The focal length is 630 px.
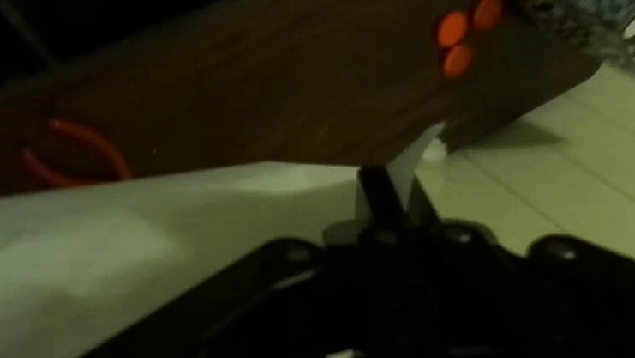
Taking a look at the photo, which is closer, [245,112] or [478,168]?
[245,112]

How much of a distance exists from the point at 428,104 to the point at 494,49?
3.45 inches

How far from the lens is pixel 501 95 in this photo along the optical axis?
0.68 m

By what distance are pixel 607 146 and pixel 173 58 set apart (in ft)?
1.58

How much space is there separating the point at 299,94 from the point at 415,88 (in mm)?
133

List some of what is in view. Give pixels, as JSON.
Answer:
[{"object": "sheet", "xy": [8, 284]}]

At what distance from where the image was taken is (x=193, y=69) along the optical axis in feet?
1.50

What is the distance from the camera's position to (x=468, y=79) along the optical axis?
2.091ft

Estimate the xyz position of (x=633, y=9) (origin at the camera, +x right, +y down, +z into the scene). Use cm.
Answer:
(24.1, -13.0, 49.0)

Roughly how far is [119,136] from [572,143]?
48.4 cm

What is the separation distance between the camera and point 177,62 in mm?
447

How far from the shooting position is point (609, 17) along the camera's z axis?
500 millimetres

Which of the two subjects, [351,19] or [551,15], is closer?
[351,19]

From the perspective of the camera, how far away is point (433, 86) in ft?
2.02

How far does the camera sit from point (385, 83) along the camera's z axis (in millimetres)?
576

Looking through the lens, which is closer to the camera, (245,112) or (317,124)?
(245,112)

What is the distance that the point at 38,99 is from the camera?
407mm

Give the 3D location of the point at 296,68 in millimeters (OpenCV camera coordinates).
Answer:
(-17, -91, 509)
